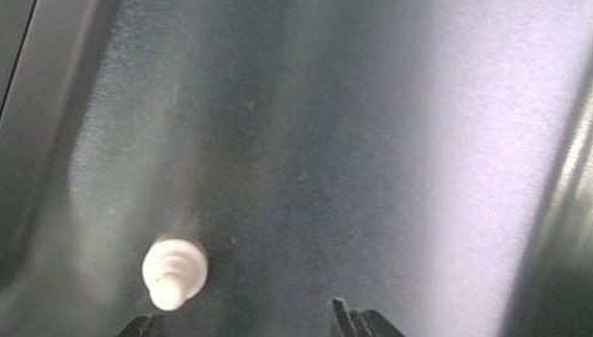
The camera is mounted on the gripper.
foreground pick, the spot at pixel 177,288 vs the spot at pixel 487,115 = The spot at pixel 177,288.
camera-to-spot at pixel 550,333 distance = 6.3 inches.
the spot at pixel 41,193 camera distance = 5.3 inches.
